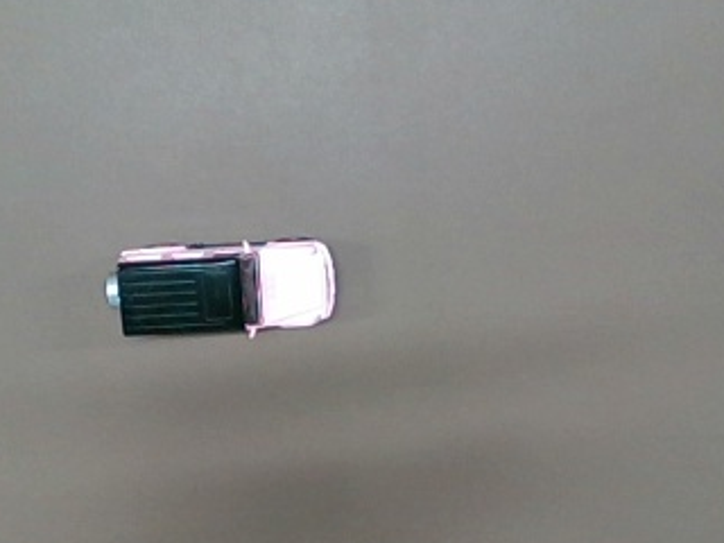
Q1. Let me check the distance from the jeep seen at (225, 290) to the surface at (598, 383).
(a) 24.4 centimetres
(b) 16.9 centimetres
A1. a

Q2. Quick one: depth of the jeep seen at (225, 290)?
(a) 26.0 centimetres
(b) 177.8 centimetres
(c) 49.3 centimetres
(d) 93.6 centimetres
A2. c

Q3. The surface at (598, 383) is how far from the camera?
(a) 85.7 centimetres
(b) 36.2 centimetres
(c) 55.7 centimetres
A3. c

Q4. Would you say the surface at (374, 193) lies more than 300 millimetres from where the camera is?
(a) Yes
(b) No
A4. a

